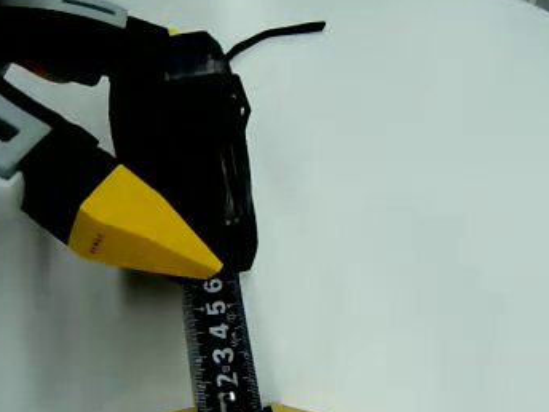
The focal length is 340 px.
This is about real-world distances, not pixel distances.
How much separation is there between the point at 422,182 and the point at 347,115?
0.205 ft

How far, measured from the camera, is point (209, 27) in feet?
0.895

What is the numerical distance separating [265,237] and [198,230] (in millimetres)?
50

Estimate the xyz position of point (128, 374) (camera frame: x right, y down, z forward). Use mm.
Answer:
(-61, 70, 120)

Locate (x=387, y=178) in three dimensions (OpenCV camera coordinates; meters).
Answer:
(0.062, -0.016, 0.178)

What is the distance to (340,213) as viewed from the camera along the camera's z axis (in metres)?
0.165

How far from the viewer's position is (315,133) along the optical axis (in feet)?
0.638

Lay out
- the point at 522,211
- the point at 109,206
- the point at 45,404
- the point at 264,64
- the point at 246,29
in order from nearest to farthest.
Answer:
the point at 109,206
the point at 45,404
the point at 522,211
the point at 264,64
the point at 246,29

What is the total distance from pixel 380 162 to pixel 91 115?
19.4 cm

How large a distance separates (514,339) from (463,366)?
0.037m

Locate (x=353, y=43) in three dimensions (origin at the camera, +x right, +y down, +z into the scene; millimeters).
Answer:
(69, -138, 257)

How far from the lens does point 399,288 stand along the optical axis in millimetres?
143

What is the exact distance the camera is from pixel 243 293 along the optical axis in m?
0.142

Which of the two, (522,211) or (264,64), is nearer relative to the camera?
(522,211)

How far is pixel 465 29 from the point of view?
307 mm

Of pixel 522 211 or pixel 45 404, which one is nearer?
pixel 45 404

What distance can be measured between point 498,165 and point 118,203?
0.221 metres

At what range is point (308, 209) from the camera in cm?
16.5

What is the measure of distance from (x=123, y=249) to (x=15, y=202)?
3.6cm

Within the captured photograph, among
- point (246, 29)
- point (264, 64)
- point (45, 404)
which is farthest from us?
point (246, 29)

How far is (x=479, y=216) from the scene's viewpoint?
16.6 cm

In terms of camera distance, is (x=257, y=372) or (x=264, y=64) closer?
(x=257, y=372)

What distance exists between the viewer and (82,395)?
0.368 feet
